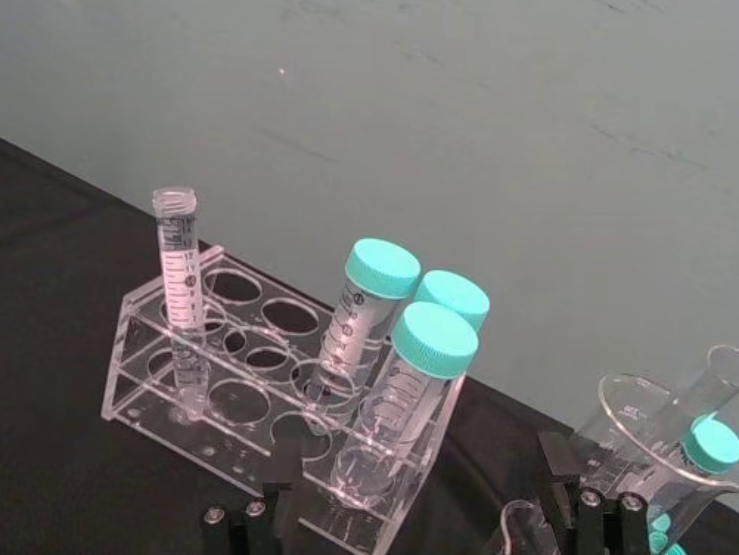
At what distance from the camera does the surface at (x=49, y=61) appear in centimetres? 88.7 cm
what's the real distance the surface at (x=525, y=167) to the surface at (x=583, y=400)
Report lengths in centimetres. 34.7 cm
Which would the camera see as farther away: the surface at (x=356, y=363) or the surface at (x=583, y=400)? The surface at (x=583, y=400)
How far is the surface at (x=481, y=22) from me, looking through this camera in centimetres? 67.2 cm
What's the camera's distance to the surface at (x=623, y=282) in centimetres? 73.7 cm
